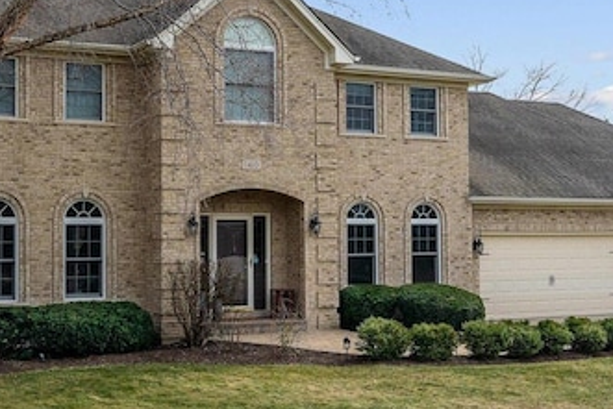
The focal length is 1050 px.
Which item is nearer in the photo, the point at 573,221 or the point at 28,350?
the point at 28,350

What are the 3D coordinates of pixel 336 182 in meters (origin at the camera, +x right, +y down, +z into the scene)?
(0.61, -0.46, 21.71)

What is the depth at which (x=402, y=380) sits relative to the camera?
15742mm

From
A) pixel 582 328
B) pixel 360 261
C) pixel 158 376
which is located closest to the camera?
pixel 158 376

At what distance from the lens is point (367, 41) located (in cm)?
2366

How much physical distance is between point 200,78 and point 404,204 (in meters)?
5.68

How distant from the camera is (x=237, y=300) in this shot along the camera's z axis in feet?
71.4

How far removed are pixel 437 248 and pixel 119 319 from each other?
26.6ft

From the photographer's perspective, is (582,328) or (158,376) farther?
(582,328)

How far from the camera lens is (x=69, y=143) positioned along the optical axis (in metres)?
19.7

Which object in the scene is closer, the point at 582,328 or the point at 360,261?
the point at 582,328

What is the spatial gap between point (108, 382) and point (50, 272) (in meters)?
4.89

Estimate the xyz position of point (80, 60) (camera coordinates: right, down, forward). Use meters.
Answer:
(-4.29, -2.74, 19.62)

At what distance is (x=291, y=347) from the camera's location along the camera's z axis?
725 inches

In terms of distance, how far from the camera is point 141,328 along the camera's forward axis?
61.3 ft

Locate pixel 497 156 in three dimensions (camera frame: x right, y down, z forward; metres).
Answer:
(4.71, -1.20, 26.14)

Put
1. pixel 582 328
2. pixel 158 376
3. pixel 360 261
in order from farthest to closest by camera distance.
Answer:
pixel 360 261 → pixel 582 328 → pixel 158 376

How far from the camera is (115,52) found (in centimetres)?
1985

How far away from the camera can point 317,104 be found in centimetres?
2126

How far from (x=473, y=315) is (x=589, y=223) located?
619 centimetres

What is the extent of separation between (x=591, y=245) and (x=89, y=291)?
12.5 metres

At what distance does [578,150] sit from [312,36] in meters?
10.0

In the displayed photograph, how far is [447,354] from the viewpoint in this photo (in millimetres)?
17608
